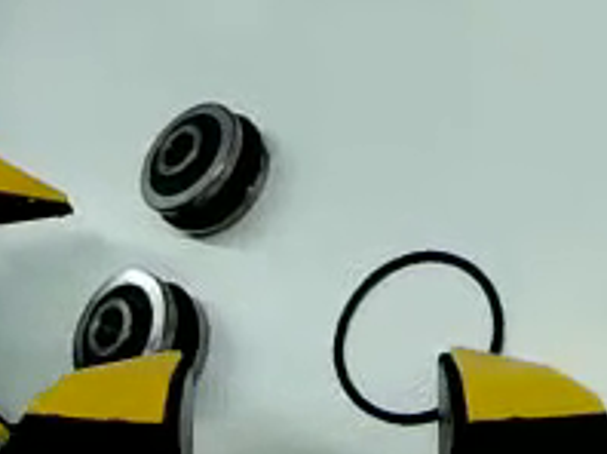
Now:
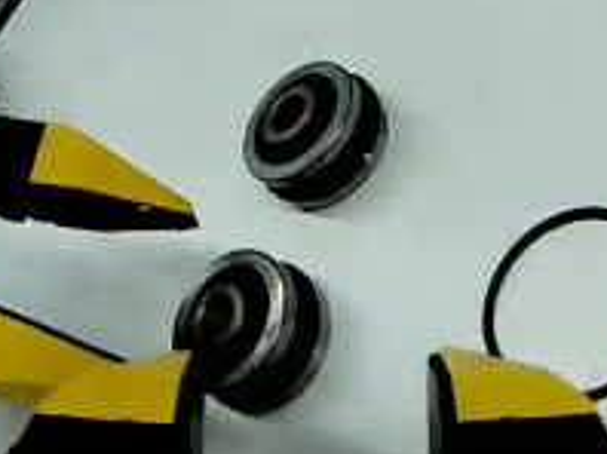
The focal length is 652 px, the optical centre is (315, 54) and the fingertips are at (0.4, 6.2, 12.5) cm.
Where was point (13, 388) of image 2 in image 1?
out of view
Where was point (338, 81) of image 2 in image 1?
[223, 121]
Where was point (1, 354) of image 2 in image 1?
out of view
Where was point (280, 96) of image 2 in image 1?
[173, 133]
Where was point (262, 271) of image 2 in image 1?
[147, 290]
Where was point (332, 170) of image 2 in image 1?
[216, 201]
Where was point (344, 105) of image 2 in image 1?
[228, 143]
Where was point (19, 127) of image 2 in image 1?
out of view
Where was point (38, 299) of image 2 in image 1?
out of view
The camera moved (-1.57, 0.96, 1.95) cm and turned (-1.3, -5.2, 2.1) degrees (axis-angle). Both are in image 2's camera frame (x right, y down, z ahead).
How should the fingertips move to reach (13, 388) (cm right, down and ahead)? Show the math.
In image 1: out of view, so can't triangulate
Estimated depth ≈ 13.1 cm
Right of the camera ≈ -7.3 cm
Down from the camera ≈ 8.1 cm
From the fingertips = (right, down, depth) − fingertips = (-7.3, 8.1, 13.1) − (0.4, 6.2, 12.5) = (-7.7, 1.9, 0.6) cm
Between the fingers? no
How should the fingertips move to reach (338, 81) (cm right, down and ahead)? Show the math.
In image 1: (223, 121)
Lens distortion: small
With the camera's turn undone = (223, 121) rotated by (1.3, 5.2, -2.1) degrees = (285, 108)
Parallax in x = 285 − 338 = -53 px
Pixels from centre = 285 − 315 = -30 px
Depth = (focal length × move right − pixels from centre × move ahead) / parallax = (652 × (-1.57) − (-30) × 1.95) / (-53) = (-1023.64 − (-58.5)) / (-53) = -965.14 / (-53) = 18.2 cm
Right of the camera = (x − centre x) × depth / focal length = (338 − 315) × 18.2 / 652 = 0.6 cm
Down from the camera = (y − centre y) × depth / focal length = (81 − 54) × 18.2 / 652 = 0.8 cm
From the fingertips = (right, down, depth) − fingertips = (0.6, 0.8, 18.2) − (0.4, 6.2, 12.5) = (0.2, -5.4, 5.7) cm
Between the fingers? no
